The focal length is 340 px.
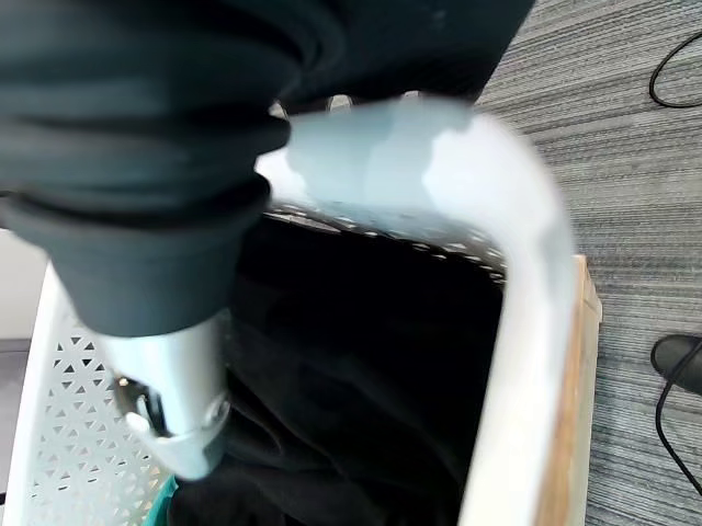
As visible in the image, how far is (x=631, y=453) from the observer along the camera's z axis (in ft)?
1.39

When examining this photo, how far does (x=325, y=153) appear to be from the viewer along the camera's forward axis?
10.1cm

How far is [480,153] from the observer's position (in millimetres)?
74

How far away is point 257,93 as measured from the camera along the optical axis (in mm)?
50

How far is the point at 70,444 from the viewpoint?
0.632ft

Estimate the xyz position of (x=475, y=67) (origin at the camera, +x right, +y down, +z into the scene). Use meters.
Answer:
(0.032, -0.048, 0.079)

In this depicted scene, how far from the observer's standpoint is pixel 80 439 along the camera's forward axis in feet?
0.65

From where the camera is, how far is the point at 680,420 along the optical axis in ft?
1.30

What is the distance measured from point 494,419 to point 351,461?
8.1 centimetres

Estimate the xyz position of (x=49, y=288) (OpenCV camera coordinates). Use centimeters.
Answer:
(-14.3, 0.5, 17.4)

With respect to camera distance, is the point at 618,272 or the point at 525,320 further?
the point at 618,272

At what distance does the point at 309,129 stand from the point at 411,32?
0.04 m

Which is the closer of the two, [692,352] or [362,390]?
[362,390]

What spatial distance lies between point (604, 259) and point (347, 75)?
523mm

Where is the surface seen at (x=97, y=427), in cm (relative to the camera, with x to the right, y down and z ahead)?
(-14.0, 8.9, 20.5)

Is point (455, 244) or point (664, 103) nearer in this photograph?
point (455, 244)

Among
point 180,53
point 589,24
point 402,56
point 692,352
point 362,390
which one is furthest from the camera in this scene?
point 589,24

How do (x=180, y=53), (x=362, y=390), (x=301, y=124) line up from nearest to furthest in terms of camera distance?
(x=180, y=53)
(x=301, y=124)
(x=362, y=390)

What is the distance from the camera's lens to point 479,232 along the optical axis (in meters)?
0.08

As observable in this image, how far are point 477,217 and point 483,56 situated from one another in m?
0.04

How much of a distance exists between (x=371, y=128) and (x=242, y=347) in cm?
11.6

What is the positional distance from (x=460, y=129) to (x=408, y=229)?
1.43 inches

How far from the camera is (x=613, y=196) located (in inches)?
17.99
